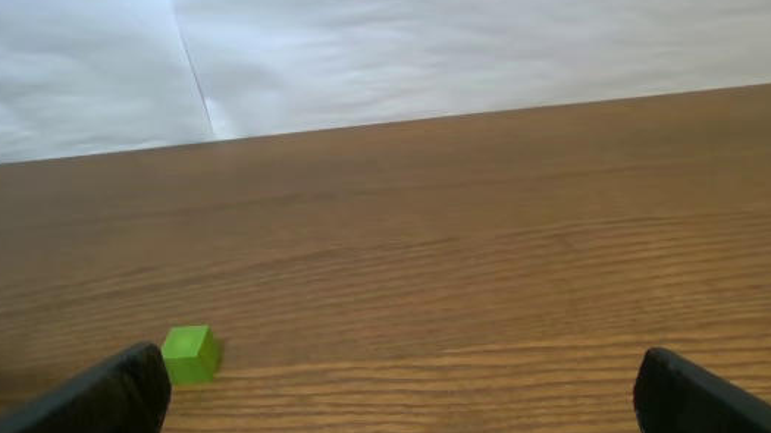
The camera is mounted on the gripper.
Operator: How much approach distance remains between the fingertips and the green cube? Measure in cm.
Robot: 13
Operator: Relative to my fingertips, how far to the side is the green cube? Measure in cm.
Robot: left: 14
